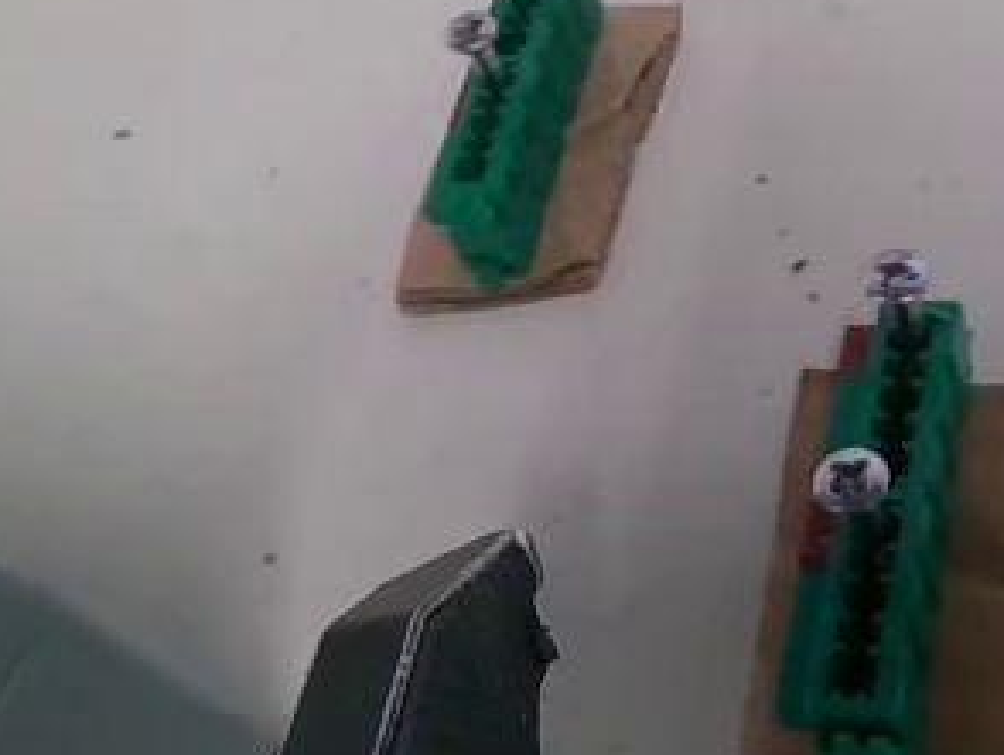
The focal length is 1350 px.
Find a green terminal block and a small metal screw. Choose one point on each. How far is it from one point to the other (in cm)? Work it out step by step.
Green terminal block: pixel (869, 568), depth ≈ 11.7 cm
Small metal screw: pixel (852, 476), depth ≈ 11.5 cm
Gap across the image ≈ 0.8 cm
Depth gap = 11.7 - 11.5 = 0.2 cm
Straight-line distance = sqrt(gap across the image^2 + depth gap^2) = sqrt(0.8^2 + 0.2^2) = 0.8 cm
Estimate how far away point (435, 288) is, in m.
0.160
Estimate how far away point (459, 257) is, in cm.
15.9
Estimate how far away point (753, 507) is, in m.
0.136
